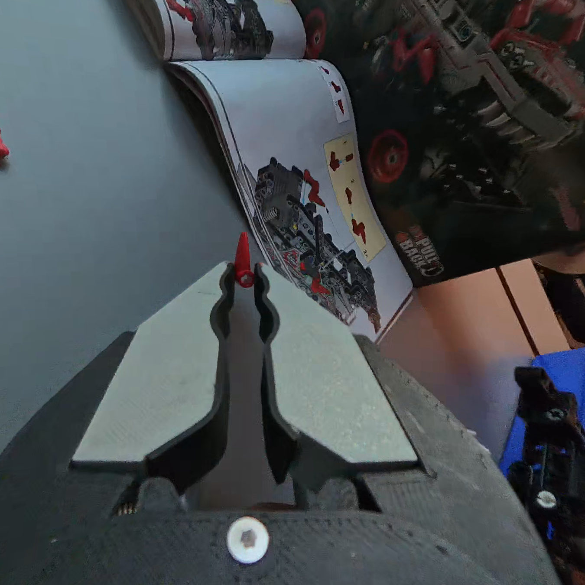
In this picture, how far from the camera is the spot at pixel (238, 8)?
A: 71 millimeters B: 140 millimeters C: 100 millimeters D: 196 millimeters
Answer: D
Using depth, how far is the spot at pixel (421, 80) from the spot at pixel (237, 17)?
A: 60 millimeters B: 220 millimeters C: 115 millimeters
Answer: C
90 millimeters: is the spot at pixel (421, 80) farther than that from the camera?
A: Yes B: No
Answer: A
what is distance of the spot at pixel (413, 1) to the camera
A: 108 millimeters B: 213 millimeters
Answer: B
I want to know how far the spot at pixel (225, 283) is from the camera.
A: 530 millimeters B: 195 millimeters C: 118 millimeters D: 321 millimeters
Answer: C
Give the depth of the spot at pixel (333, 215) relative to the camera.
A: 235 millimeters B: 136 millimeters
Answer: A
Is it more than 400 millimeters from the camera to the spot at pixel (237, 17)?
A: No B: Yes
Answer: A
